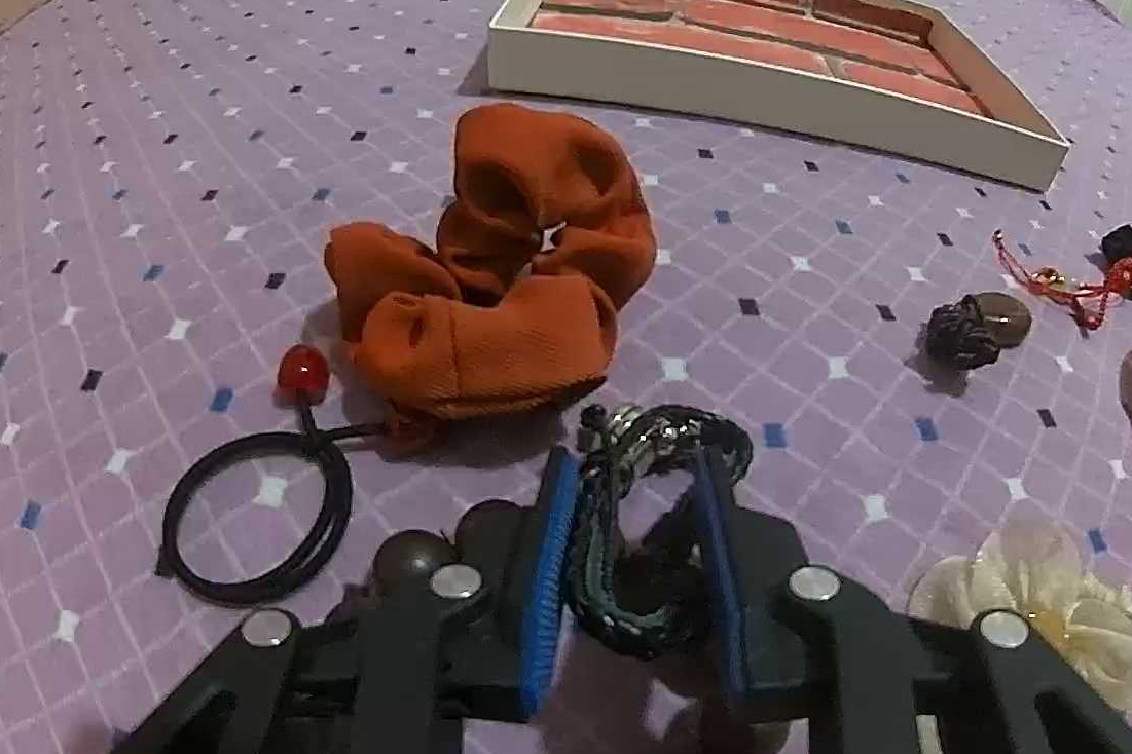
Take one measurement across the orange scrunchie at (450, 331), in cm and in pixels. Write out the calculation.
Actual span ≈ 8.9 cm
Edges: (339, 306), (649, 217)
Span in pixels = √((649 − 339)² + (306 − 217)²) = 323 px
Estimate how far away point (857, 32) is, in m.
0.458
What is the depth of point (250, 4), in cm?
39.7
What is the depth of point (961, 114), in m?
0.293
